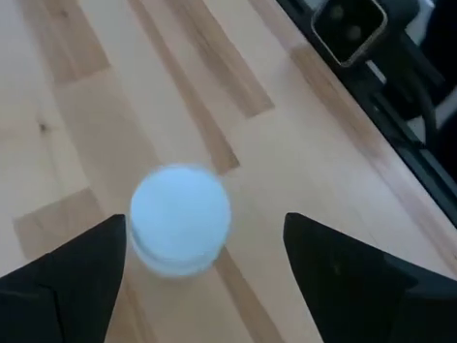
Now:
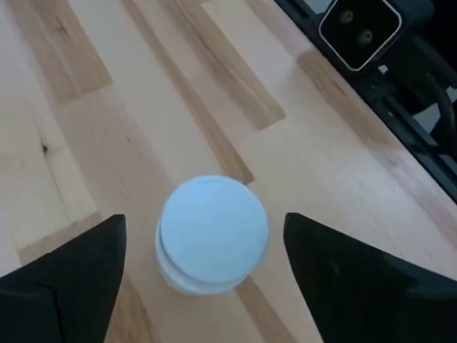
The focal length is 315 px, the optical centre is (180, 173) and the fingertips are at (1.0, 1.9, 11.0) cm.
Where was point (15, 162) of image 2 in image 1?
[13, 138]
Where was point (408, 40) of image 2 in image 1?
[393, 37]
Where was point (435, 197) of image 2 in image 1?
[415, 193]
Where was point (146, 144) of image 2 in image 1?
[139, 127]
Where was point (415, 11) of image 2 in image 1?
[397, 7]
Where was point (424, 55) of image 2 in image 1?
[408, 53]
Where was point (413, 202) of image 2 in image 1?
[393, 195]
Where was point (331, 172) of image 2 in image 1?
[315, 162]
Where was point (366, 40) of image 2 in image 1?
[355, 36]
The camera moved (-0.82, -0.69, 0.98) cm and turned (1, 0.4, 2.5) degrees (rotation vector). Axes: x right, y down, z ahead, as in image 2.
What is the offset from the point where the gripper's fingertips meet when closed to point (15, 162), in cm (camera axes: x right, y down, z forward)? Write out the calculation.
Match in image 1: (13, 138)
Lens distortion: small
Without the rotation = (13, 138) rotated by (-1, -0.4, -2.5) degrees = (9, 151)
Shift in y = 151 − 162 = -11 px
Pixels from centre = 151 − 173 = -22 px
Depth = (focal length × move down − pixels from centre × move ahead) / shift = (315 × (-0.69) − (-22) × 0.98) / (-11) = (-217.35 − (-21.56)) / (-11) = -195.79 / (-11) = 17.8 cm
Right of the camera = (x − centre x) × depth / focal length = (15 − 180) × 17.8 / 315 = -9.3 cm
Down from the camera = (y − centre y) × depth / focal length = (162 − 173) × 17.8 / 315 = -0.6 cm
Offset = (right, down, depth) − fingertips = (-9.3, -0.6, 17.8) − (1.0, 1.9, 11.0) = (-10.3, -2.5, 6.8) cm
Is that point where the fingertips would close? no
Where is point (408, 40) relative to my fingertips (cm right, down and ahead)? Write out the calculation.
Match in image 1: (393, 37)
Lens distortion: small
Without the rotation = (393, 37) rotated by (-1, -0.4, -2.5) degrees = (382, 35)
Shift in x = 382 − 408 = -26 px
Pixels from centre = 382 − 180 = 202 px
Depth = (focal length × move right − pixels from centre × move ahead) / shift = (315 × (-0.82) − 202 × 0.98) / (-26) = (-258.3 − 197.96) / (-26) = -456.26 / (-26) = 17.5 cm
Right of the camera ≈ 12.8 cm
Down from the camera ≈ -7.5 cm
Offset = (right, down, depth) − fingertips = (12.8, -7.5, 17.5) − (1.0, 1.9, 11.0) = (11.8, -9.4, 6.5) cm
Is that point where the fingertips would close? no
